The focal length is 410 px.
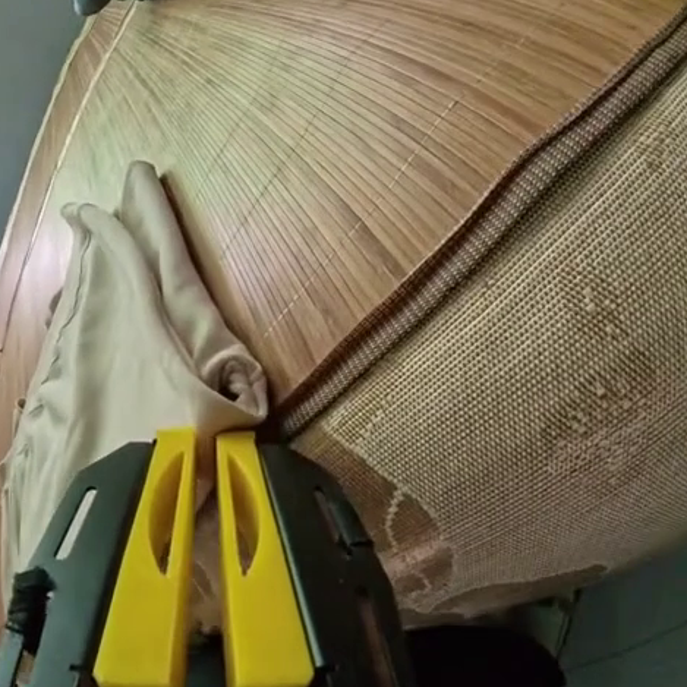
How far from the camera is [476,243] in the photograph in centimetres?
14.4

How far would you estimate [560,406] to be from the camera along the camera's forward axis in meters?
0.127

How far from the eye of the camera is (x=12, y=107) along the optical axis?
137.0 cm

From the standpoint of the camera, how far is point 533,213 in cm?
13.5

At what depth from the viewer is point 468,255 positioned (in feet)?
0.475

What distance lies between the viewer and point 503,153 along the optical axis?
0.462 feet
